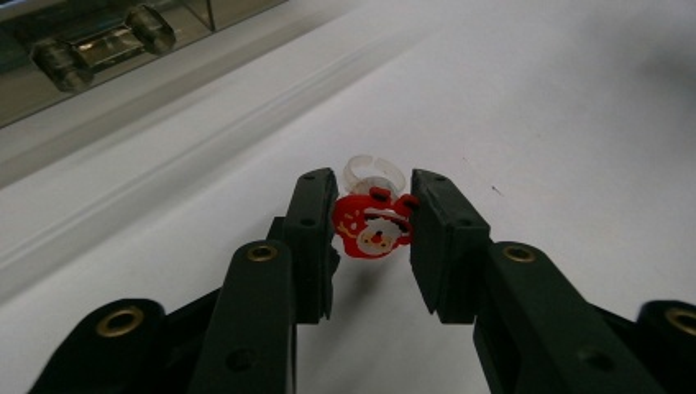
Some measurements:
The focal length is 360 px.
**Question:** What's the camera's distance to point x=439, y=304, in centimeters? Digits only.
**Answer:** 8.3

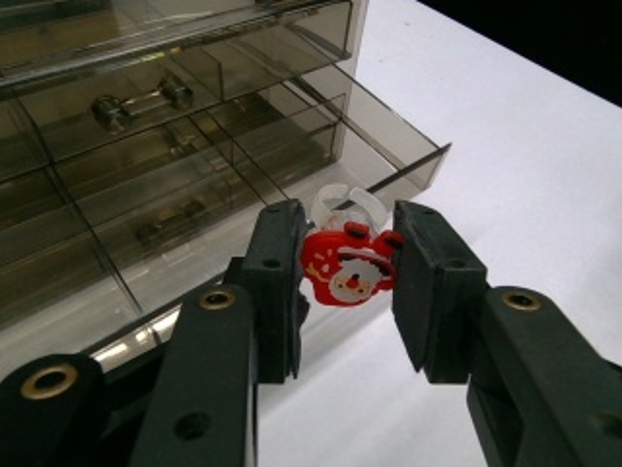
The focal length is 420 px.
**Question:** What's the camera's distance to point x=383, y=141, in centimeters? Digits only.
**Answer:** 22.0

